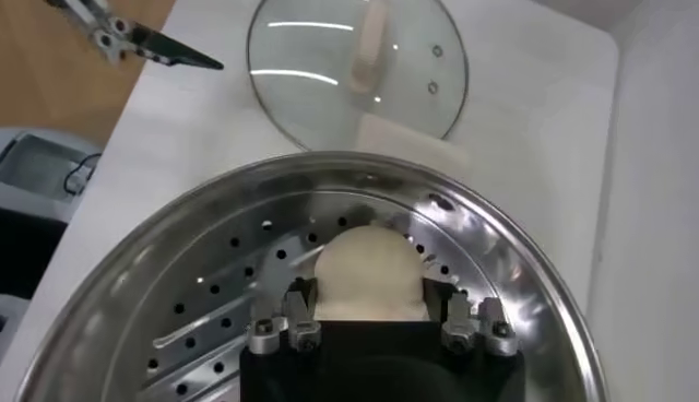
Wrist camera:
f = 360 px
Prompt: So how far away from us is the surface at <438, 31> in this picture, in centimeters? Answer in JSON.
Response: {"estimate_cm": 46.9}

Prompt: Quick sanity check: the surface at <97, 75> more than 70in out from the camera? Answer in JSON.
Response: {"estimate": false}

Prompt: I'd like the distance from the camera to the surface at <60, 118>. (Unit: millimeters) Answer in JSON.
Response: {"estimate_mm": 1084}

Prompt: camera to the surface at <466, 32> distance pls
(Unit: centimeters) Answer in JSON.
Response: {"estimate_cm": 48.0}

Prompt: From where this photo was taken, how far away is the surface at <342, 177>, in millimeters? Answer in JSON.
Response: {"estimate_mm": 262}

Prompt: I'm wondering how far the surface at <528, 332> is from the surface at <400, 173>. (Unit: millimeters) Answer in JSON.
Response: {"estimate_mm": 140}

